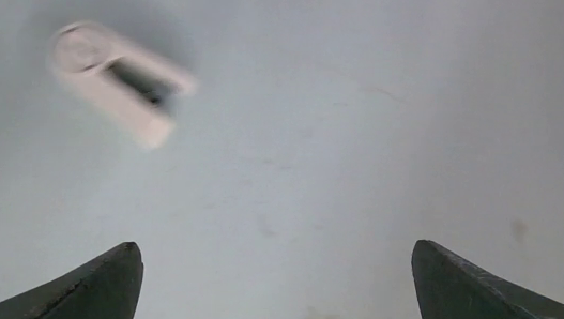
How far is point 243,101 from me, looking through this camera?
266 mm

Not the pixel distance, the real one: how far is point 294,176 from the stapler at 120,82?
106 mm

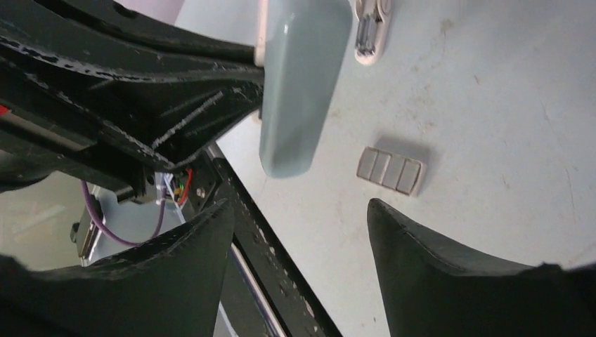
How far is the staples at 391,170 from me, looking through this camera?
254 mm

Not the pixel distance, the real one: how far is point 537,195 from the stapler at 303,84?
182 mm

